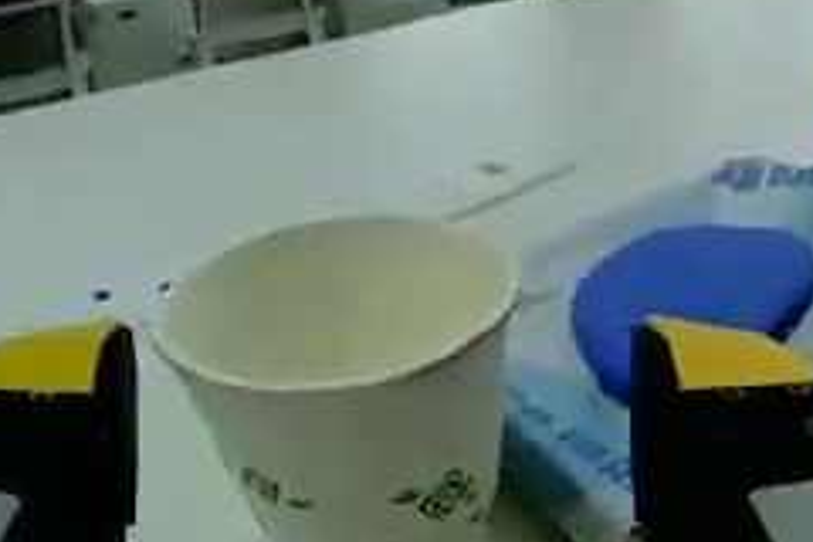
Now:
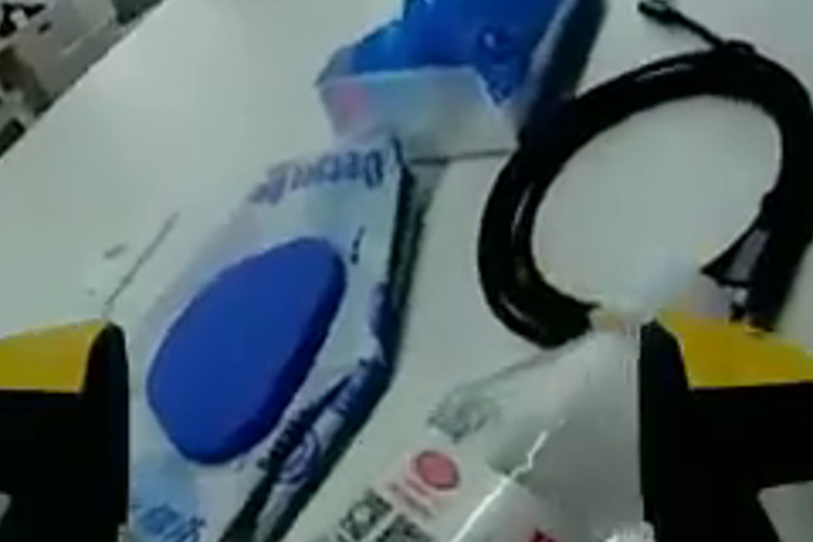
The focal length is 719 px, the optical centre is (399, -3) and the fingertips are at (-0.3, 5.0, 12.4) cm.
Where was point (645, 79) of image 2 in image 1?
out of view
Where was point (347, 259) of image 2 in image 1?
out of view
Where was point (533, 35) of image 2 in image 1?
out of view
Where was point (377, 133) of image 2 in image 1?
out of view
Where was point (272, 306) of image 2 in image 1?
[740, 278]
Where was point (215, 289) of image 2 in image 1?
[665, 239]
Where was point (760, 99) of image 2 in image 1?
out of view
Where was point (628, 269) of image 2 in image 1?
out of view
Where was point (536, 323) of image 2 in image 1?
out of view
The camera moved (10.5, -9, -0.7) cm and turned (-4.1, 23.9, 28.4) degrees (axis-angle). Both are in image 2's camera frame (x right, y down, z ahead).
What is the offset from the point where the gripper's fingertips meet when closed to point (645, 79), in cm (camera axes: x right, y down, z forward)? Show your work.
Match in image 1: out of view, so can't triangulate
Depth ≈ 27.6 cm
Right of the camera ≈ 9.9 cm
Down from the camera ≈ 3.3 cm
From the fingertips = (right, down, depth) - fingertips = (9.9, 3.3, 27.6) - (-0.3, 5.0, 12.4) = (10.2, -1.7, 15.2) cm
Between the fingers? no
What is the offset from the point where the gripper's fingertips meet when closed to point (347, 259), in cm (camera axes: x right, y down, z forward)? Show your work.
Match in image 1: out of view, so can't triangulate
Depth ≈ 28.5 cm
Right of the camera ≈ -2.2 cm
Down from the camera ≈ 10.9 cm
From the fingertips = (right, down, depth) - fingertips = (-2.2, 10.9, 28.5) - (-0.3, 5.0, 12.4) = (-1.9, 5.9, 16.1) cm
Between the fingers? no
